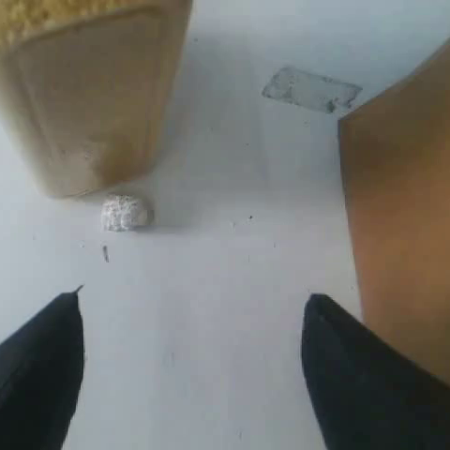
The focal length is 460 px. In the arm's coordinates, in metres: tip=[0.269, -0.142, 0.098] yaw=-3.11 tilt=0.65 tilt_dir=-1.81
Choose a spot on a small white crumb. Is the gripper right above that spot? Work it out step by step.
Small white crumb: pixel (123, 212)
Going straight down, the gripper lands at: (154, 328)
Gap right in the image ≈ -0.015 m
Gap up in the image ≈ 0.051 m
Image right, in the arm's axes = (cos(yaw), sin(yaw)) = (cos(-3.11), sin(-3.11)) = (-1.000, -0.032)
Image up, in the arm's axes = (-sin(yaw), cos(yaw)) = (0.032, -1.000)
Move = gap right × image right + gap up × image up = -0.015 × (-1.000, -0.032) + 0.051 × (0.032, -1.000) = (0.017, -0.051) m
Goal = tip + move = (0.269, -0.142) + (0.017, -0.051) = (0.286, -0.193) m
Distance to move = √(0.017² + (-0.051)²) = 0.054 m
Lined up (within 0.02 m)? 0.054 ≥ 0.02, so no
